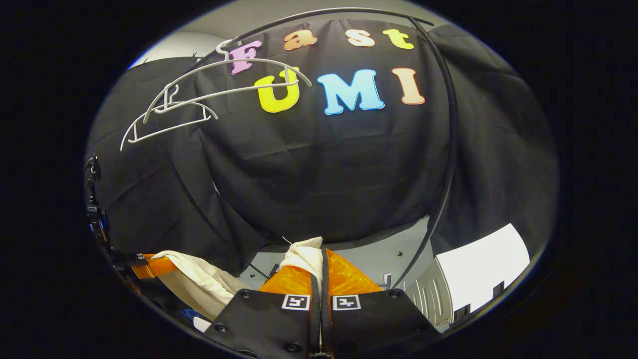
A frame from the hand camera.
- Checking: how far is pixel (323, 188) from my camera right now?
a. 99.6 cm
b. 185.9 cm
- a.
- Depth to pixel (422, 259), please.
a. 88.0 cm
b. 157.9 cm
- a.
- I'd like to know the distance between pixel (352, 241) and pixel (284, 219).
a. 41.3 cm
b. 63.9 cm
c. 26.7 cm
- b.
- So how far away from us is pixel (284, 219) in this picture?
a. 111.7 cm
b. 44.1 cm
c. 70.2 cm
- a.
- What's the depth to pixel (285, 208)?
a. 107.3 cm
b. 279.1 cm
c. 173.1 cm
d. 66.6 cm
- a.
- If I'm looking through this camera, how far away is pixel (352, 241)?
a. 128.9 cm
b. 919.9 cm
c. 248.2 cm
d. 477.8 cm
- a.
